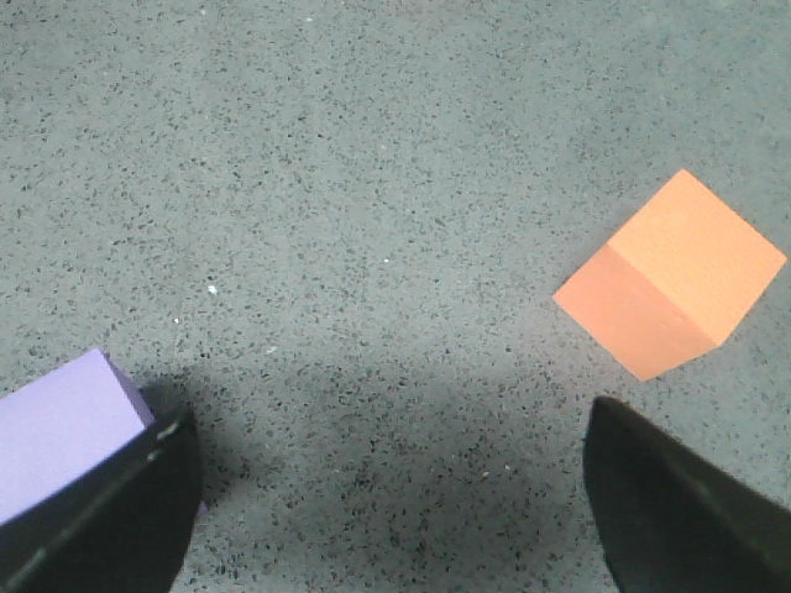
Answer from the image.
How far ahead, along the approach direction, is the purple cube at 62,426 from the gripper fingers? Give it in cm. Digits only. 6.7
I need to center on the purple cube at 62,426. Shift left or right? left
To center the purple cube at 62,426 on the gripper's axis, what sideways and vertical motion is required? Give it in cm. left 10.7; down 4.0
